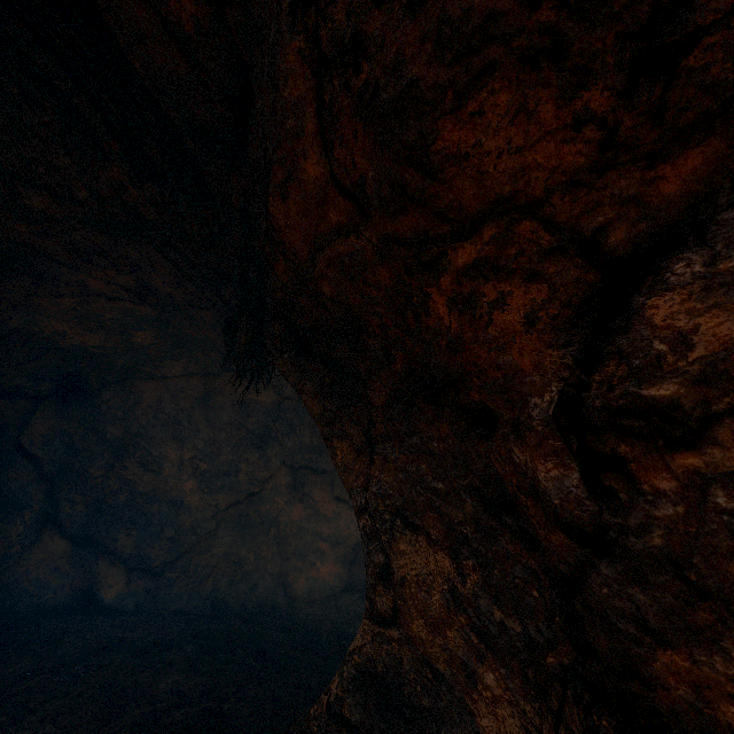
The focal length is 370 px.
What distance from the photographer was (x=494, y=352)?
44.6 inches

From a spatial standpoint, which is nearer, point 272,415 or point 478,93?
point 478,93

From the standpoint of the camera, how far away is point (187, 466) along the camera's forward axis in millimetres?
7379

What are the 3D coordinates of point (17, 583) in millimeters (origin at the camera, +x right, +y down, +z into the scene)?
(-5639, 3491, 5926)

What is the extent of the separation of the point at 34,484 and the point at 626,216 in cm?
870

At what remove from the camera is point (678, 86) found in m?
0.77

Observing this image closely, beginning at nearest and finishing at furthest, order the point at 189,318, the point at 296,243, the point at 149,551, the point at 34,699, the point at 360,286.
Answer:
the point at 360,286
the point at 296,243
the point at 34,699
the point at 189,318
the point at 149,551

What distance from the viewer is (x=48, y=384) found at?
239 inches

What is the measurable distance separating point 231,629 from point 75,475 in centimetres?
393

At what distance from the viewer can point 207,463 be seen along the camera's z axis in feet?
24.7

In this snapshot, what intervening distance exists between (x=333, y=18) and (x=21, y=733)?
18.7ft

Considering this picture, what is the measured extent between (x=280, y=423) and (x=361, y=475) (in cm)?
557

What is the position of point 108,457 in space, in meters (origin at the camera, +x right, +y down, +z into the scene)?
(-4.72, 1.64, 6.70)

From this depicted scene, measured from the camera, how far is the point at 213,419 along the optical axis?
24.4 ft

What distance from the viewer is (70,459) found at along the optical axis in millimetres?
6602

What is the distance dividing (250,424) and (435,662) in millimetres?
6392

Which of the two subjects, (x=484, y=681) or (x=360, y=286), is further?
(x=484, y=681)

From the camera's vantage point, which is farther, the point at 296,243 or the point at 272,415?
the point at 272,415

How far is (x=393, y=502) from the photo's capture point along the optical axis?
8.87ft

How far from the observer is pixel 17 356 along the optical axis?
16.6ft

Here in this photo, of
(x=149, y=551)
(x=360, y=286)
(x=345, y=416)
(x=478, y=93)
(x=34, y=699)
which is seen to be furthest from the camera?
(x=149, y=551)

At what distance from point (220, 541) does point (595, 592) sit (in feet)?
24.5

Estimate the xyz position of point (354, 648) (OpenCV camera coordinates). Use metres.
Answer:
(-0.09, 2.08, 2.71)
